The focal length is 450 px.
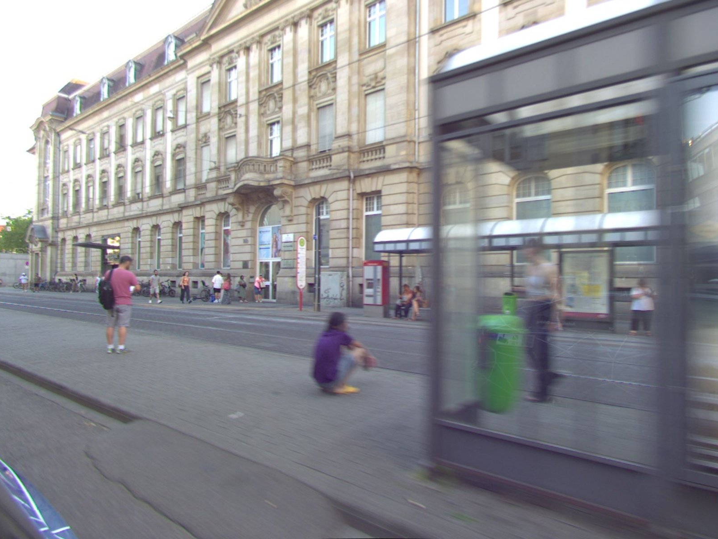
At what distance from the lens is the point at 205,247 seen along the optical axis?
29.8 meters

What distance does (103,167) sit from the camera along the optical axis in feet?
141

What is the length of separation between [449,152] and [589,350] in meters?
7.91

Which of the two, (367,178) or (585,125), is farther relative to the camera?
(367,178)

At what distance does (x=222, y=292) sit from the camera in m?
24.0

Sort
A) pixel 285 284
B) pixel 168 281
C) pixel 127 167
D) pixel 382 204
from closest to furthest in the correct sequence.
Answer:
pixel 382 204 < pixel 285 284 < pixel 168 281 < pixel 127 167

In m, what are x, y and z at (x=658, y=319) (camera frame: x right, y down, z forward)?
(1.41, 0.23, 2.05)

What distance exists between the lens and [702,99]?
1971 mm

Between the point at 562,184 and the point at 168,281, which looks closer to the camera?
the point at 562,184

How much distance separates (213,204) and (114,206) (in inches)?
666

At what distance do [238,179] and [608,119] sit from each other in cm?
2589

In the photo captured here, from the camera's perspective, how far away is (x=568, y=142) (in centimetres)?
381

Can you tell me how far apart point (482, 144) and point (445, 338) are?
8.83 meters

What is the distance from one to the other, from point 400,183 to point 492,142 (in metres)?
17.8

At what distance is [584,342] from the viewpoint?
982 centimetres

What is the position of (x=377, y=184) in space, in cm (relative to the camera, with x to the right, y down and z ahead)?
(89, -387, 2098)

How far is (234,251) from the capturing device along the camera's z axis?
27.8 meters

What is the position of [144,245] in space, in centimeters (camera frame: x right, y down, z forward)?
(-1742, -187, 3731)

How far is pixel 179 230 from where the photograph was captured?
34.9m

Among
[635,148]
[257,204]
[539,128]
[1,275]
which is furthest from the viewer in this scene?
[1,275]

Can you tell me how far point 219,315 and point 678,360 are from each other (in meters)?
15.5

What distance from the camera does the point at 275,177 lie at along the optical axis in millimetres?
24222

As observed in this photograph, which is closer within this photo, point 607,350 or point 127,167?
point 607,350
